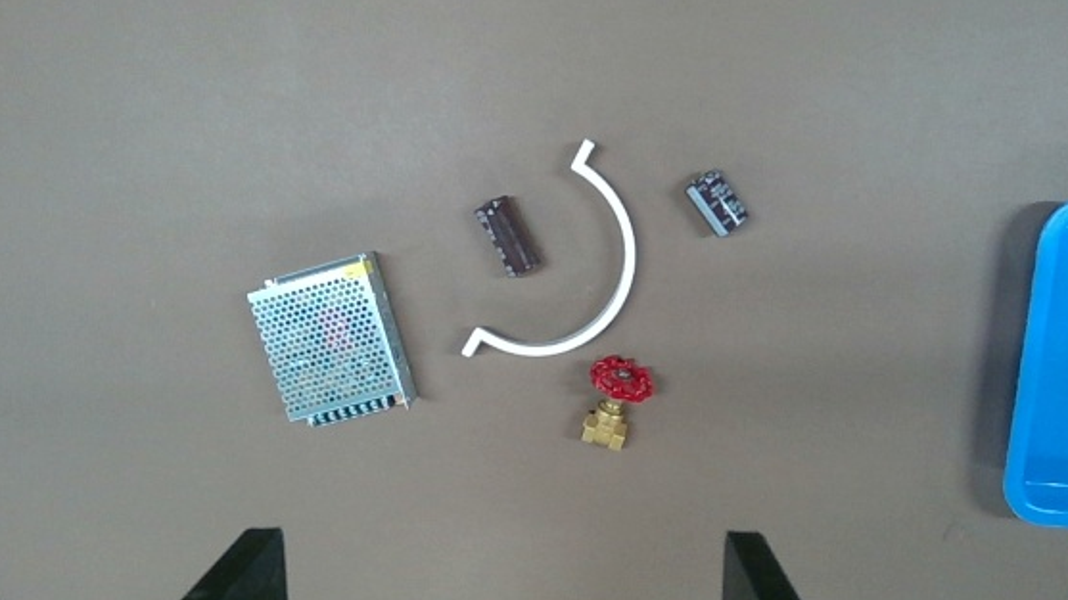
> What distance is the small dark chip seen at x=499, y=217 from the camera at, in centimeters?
Its depth is about 58.4 cm.
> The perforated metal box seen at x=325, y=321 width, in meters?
My estimate is 0.104 m.
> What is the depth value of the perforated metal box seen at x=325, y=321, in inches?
About 23.1 in.
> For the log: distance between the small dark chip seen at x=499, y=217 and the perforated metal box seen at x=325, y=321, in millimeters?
About 161 mm apart.
